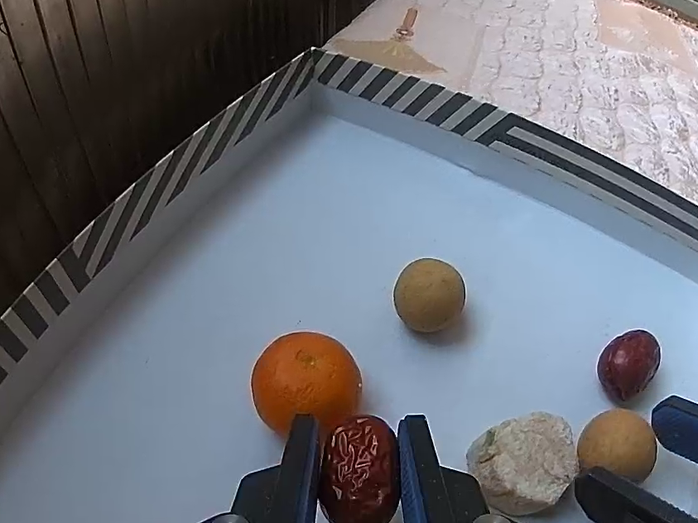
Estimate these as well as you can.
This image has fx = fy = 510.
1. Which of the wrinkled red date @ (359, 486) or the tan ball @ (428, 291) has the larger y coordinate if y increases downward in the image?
the wrinkled red date
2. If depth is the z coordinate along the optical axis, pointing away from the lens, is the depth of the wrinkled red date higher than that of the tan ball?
no
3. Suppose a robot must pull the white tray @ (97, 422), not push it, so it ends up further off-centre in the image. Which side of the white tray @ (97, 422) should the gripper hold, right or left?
left
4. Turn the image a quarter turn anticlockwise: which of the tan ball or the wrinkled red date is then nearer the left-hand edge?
the tan ball
